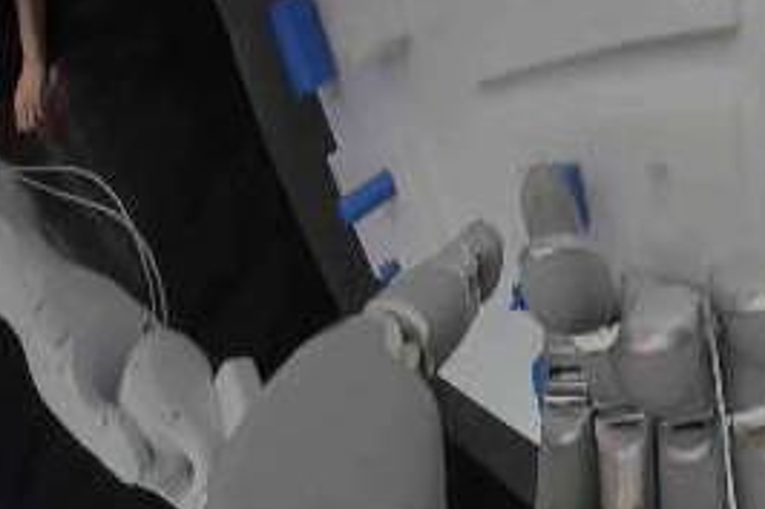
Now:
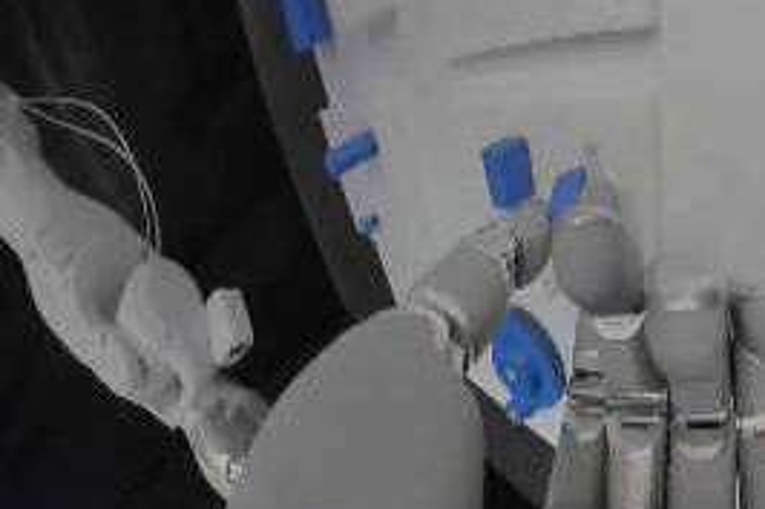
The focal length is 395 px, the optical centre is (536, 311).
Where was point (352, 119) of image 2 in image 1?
[365, 161]
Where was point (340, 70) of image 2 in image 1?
[348, 110]
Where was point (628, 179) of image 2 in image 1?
[707, 200]
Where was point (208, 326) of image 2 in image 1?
[219, 403]
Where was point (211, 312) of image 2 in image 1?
[222, 387]
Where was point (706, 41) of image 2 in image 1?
out of view
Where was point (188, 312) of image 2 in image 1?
[196, 388]
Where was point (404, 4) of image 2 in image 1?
[419, 28]
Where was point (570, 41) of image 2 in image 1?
[628, 49]
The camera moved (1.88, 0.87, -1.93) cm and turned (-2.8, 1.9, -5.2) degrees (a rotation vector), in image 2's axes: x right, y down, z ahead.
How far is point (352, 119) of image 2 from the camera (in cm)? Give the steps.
Same point in image 1: (365, 161)
Lens distortion: too large to triangulate
Depth by eye ≈ 26.5 cm
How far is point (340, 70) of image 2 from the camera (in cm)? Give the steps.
Same point in image 1: (348, 110)
Lens distortion: too large to triangulate
Depth by eye ≈ 26.4 cm
